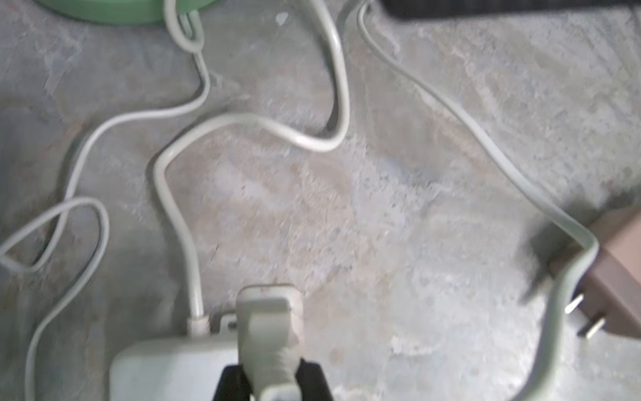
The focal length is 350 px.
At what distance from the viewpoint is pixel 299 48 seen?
21.1 centimetres

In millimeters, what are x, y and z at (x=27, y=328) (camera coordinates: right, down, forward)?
(-159, 65, 176)

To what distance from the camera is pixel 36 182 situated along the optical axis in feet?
0.607

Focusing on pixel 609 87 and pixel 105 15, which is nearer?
pixel 105 15

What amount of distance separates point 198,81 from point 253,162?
0.059 meters

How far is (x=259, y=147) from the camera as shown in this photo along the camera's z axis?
0.201 metres

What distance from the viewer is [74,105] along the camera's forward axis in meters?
0.193

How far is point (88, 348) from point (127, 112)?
4.90 inches

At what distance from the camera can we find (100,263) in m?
0.185

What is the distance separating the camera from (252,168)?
19.9 centimetres

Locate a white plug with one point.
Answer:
(266, 329)

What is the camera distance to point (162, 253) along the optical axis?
7.42 inches

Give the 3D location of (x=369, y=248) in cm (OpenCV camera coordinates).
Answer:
(2.5, 2.4, 20.1)

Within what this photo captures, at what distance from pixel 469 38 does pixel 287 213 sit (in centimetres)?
14.6

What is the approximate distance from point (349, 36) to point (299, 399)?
19.1cm

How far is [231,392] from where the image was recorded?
0.265ft

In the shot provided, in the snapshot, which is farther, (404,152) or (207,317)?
(404,152)

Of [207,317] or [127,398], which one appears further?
[207,317]
